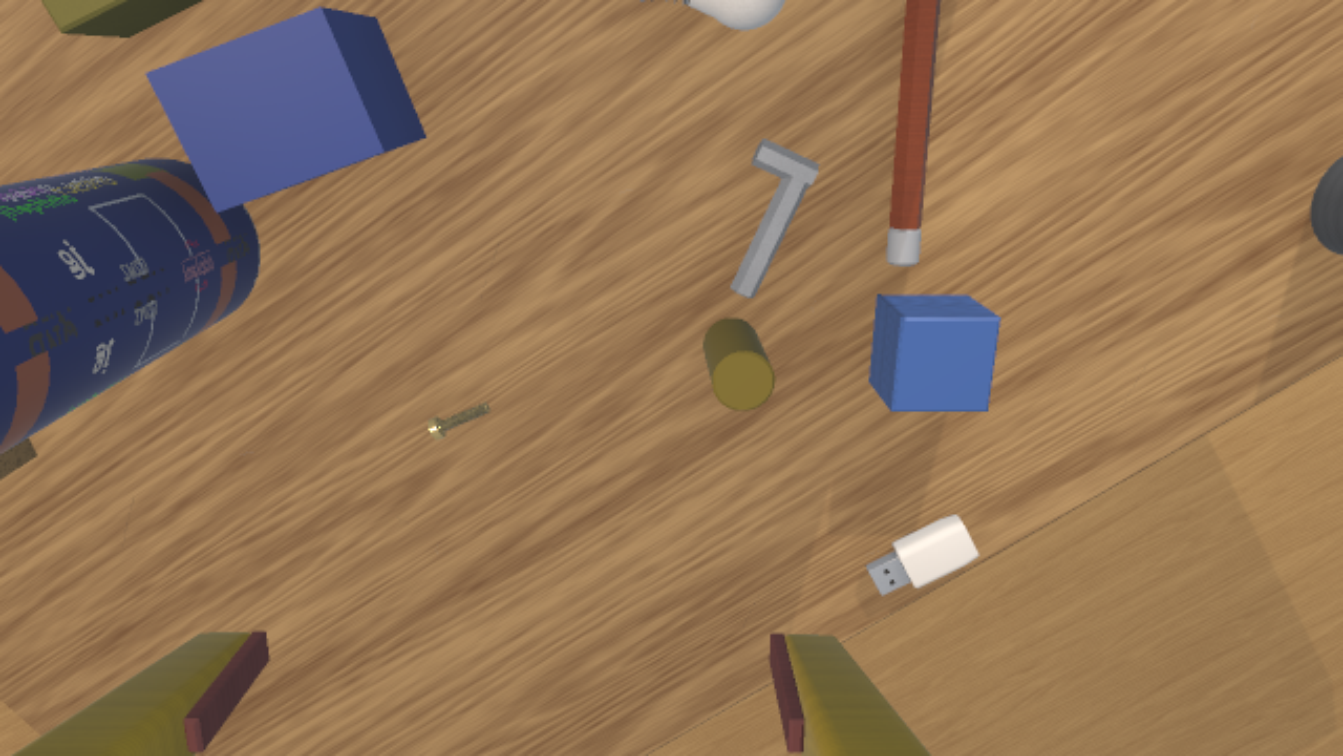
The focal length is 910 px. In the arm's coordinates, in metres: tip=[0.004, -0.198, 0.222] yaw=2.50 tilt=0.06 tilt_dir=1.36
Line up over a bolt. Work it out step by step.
Bolt: pixel (454, 421)
Spot straight below the gripper: (586, 315)
Error right in the image: about -0.044 m
Error up in the image: about -0.036 m
Image right, in the arm's axes = (cos(yaw), sin(yaw)) = (cos(2.50), sin(2.50)) = (-0.801, 0.598)
Image up, in the arm's axes = (-sin(yaw), cos(yaw)) = (-0.598, -0.801)
Move = error right * image right + error up * image up = -0.044 * (-0.801, 0.598) + (-0.036) * (-0.598, -0.801) = (0.057, 0.003) m
Goal = tip + move = (0.004, -0.198) + (0.057, 0.003) = (0.061, -0.195) m
Length of the move = sqrt(0.057^2 + 0.003^2) = 0.057 m
Lined up already (within 0.02 m)? 0.057 >= 0.02, so no
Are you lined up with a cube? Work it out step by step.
Cube: pixel (932, 351)
Spot straight below the gripper: (586, 315)
Error right in the image: about 0.107 m
Error up in the image: about -0.003 m
Image right, in the arm's axes = (cos(yaw), sin(yaw)) = (cos(2.50), sin(2.50)) = (-0.801, 0.598)
Image up, in the arm's axes = (-sin(yaw), cos(yaw)) = (-0.598, -0.801)
Move = error right * image right + error up * image up = 0.107 * (-0.801, 0.598) + (-0.003) * (-0.598, -0.801) = (-0.084, 0.066) m
Goal = tip + move = (0.004, -0.198) + (-0.084, 0.066) = (-0.080, -0.132) m
Length of the move = sqrt((-0.084)^2 + 0.066^2) = 0.107 m
Lined up (within 0.02 m)? 0.107 >= 0.02, so no
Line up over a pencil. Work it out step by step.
Pencil: pixel (913, 131)
Spot straight below the gripper: (586, 315)
Error right in the image: about 0.101 m
Error up in the image: about 0.060 m
Image right, in the arm's axes = (cos(yaw), sin(yaw)) = (cos(2.50), sin(2.50)) = (-0.801, 0.598)
Image up, in the arm's axes = (-sin(yaw), cos(yaw)) = (-0.598, -0.801)
Move = error right * image right + error up * image up = 0.101 * (-0.801, 0.598) + 0.060 * (-0.598, -0.801) = (-0.117, 0.012) m
Goal = tip + move = (0.004, -0.198) + (-0.117, 0.012) = (-0.113, -0.186) m
Length of the move = sqrt((-0.117)^2 + 0.012^2) = 0.118 m
Lined up already (within 0.02 m)? 0.118 >= 0.02, so no
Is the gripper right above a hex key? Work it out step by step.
Hex key: pixel (777, 213)
Spot straight below the gripper: (586, 315)
Error right in the image: about 0.061 m
Error up in the image: about 0.035 m
Image right, in the arm's axes = (cos(yaw), sin(yaw)) = (cos(2.50), sin(2.50)) = (-0.801, 0.598)
Image up, in the arm's axes = (-sin(yaw), cos(yaw)) = (-0.598, -0.801)
Move = error right * image right + error up * image up = 0.061 * (-0.801, 0.598) + 0.035 * (-0.598, -0.801) = (-0.070, 0.008) m
Goal = tip + move = (0.004, -0.198) + (-0.070, 0.008) = (-0.066, -0.190) m
Length of the move = sqrt((-0.070)^2 + 0.008^2) = 0.070 m
Lined up (within 0.02 m)? 0.070 >= 0.02, so no
